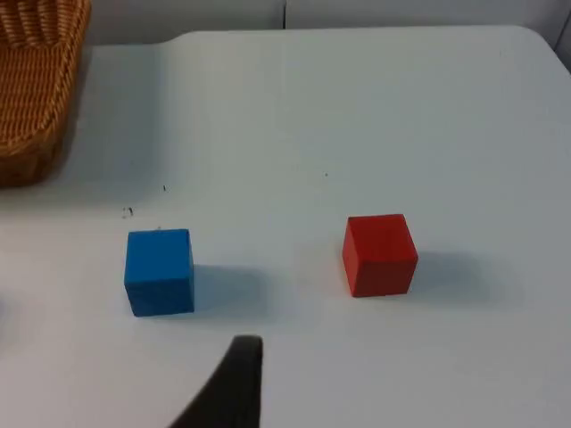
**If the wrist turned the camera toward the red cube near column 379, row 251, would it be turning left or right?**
right

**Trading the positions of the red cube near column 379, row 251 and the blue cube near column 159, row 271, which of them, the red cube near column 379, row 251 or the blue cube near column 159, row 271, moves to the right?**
the blue cube

